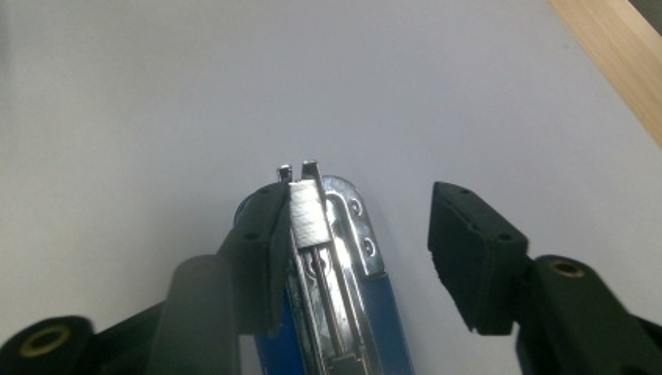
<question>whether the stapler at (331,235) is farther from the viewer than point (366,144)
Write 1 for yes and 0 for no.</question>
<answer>0</answer>
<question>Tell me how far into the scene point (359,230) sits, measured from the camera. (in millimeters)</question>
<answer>137 mm</answer>
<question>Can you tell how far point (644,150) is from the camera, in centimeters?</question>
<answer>18.4 cm</answer>
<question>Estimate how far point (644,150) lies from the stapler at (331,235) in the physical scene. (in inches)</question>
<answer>7.3 in</answer>
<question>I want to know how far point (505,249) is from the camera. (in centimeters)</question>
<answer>6.8 cm</answer>
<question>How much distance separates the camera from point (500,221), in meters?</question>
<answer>0.076 m</answer>
